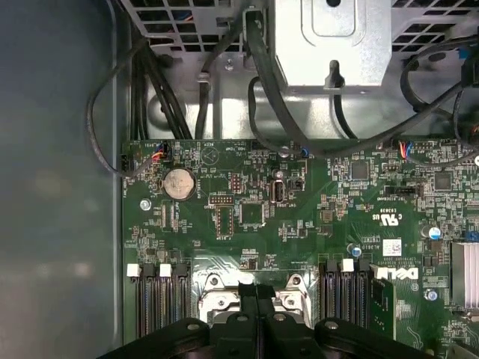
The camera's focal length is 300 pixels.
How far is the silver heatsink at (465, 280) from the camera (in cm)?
19.7
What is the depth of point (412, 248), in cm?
20.3
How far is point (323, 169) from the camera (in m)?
0.20
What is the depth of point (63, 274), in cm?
13.9
